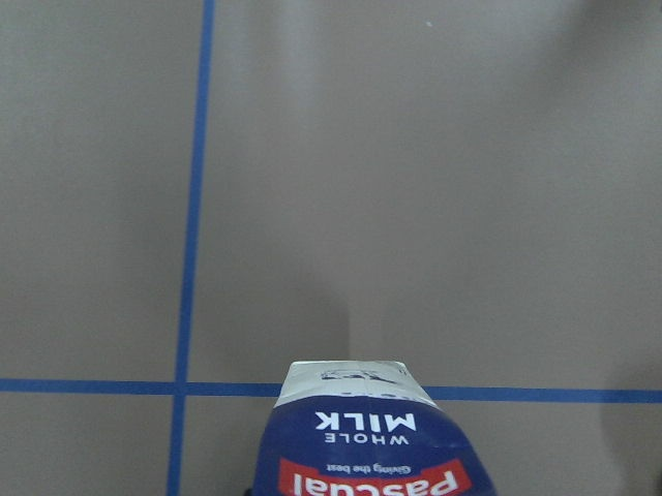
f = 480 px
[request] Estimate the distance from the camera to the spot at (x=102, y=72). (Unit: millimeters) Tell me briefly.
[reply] It's roughly 403mm from the lens.
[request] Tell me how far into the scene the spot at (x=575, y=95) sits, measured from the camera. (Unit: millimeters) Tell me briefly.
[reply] Roughly 378mm.
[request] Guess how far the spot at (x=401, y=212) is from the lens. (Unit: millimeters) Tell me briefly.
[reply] The camera is 374mm from the spot at (x=401, y=212).
